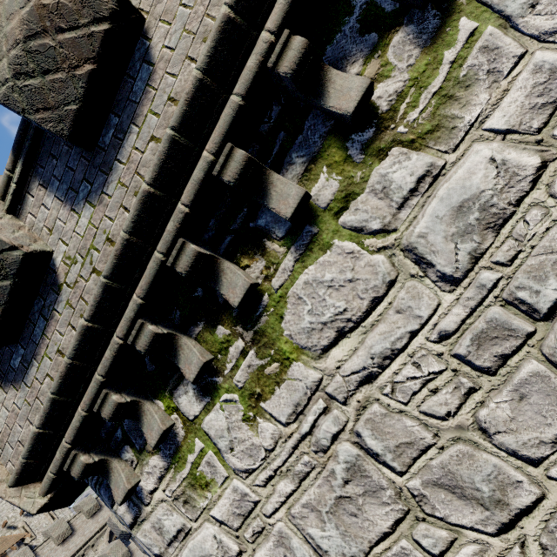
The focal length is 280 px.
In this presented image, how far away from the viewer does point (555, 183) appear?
6.74ft

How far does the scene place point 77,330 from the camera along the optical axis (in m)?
3.01

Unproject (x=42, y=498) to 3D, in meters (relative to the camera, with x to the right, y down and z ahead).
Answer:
(-3.00, 2.79, 3.54)

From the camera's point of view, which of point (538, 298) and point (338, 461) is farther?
point (338, 461)

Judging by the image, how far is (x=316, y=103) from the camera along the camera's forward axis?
8.18 feet

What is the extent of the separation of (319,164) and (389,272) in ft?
3.91

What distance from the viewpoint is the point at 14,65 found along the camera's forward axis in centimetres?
249

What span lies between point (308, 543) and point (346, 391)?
65.8 inches

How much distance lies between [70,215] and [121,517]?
3.89m

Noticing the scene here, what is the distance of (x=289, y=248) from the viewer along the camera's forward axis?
2744 mm

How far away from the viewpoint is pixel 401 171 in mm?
2387

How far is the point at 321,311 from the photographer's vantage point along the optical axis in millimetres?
2668

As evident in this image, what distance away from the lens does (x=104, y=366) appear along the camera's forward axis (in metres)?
3.08

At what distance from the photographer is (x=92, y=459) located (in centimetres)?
342

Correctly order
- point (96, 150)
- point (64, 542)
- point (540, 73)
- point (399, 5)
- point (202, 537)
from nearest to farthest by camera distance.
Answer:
point (540, 73)
point (399, 5)
point (96, 150)
point (202, 537)
point (64, 542)

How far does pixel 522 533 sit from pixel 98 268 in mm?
4463

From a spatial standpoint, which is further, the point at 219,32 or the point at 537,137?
the point at 219,32

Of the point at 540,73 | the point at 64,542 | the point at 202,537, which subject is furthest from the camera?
the point at 64,542

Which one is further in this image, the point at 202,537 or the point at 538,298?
the point at 202,537

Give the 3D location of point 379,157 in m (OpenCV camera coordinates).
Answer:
(0.89, -1.06, 2.44)

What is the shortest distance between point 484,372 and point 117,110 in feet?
13.5

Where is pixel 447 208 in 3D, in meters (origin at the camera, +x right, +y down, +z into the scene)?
(1.39, -0.58, 2.29)

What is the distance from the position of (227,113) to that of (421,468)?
355 centimetres
